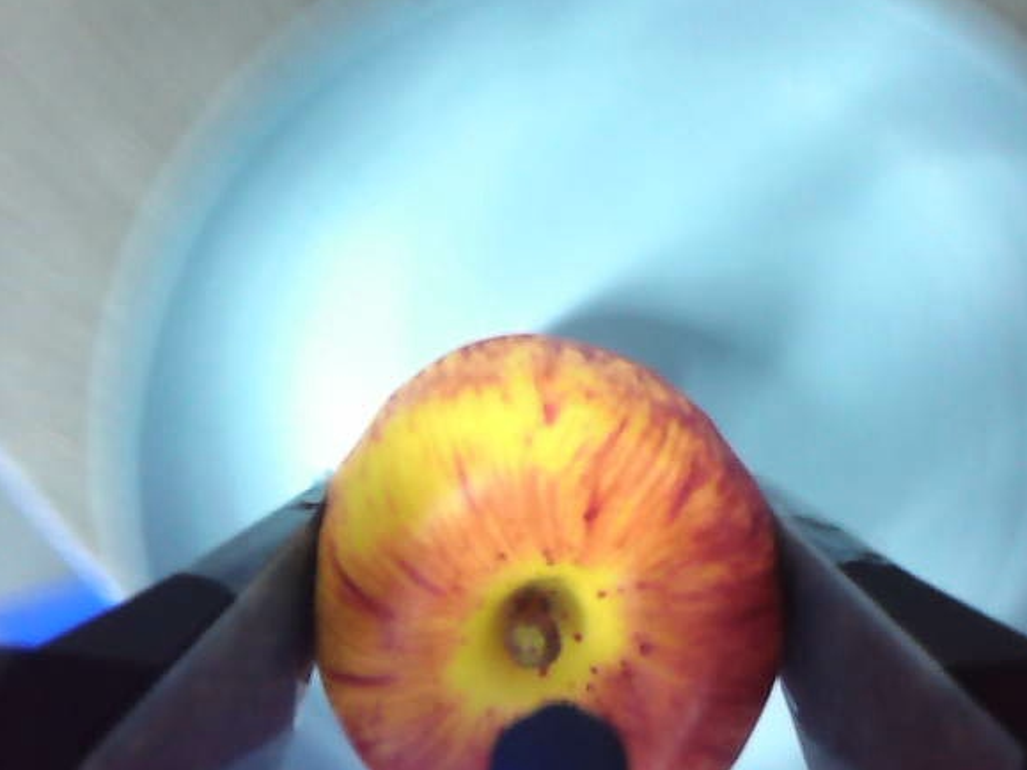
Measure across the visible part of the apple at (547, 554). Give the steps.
Real size ≈ 6.1 cm
Opposite edges: (318, 554), (776, 554)
Apparent size = 776 - 318 = 458 px
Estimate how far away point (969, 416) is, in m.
0.163
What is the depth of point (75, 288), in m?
0.189
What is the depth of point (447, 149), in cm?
17.1
